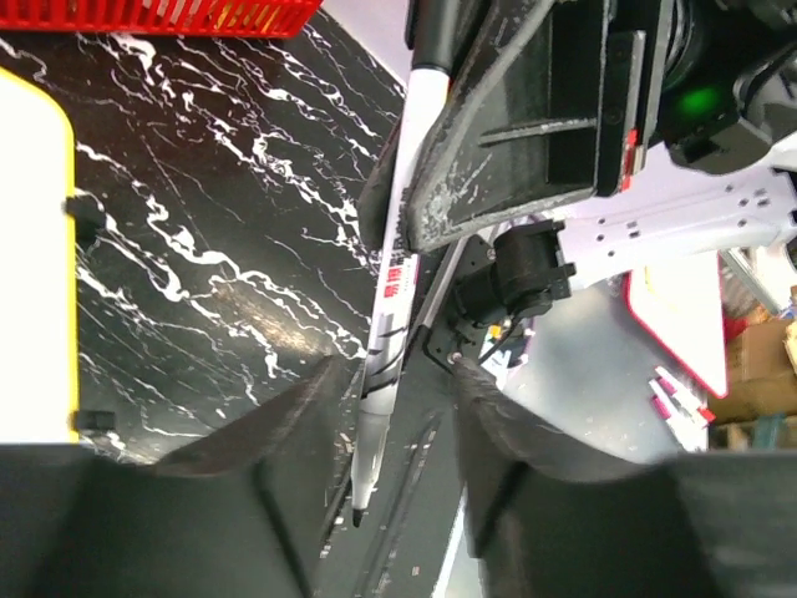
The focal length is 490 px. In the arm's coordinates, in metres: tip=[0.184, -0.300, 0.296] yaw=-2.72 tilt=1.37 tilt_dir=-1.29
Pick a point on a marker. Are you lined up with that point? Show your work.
Marker: at (432, 52)
Where the gripper would land, going straight down: (179, 465)
Error right in the image ≈ -0.025 m (measured parallel to the ground, though from here the point appears right of the landing spot)
Error up in the image ≈ 0.066 m
Image right, in the arm's axes = (cos(yaw), sin(yaw)) = (cos(-2.72), sin(-2.72)) = (-0.912, -0.409)
Image up, in the arm's axes = (-sin(yaw), cos(yaw)) = (0.409, -0.912)
Move = error right × image right + error up × image up = -0.025 × (-0.912, -0.409) + 0.066 × (0.409, -0.912) = (0.050, -0.050) m
Target = tip + move = (0.184, -0.300) + (0.050, -0.050) = (0.234, -0.350) m
Length of the move = √(0.050² + (-0.050)²) = 0.071 m
Lined up (within 0.02 m)? 0.071 ≥ 0.02, so no
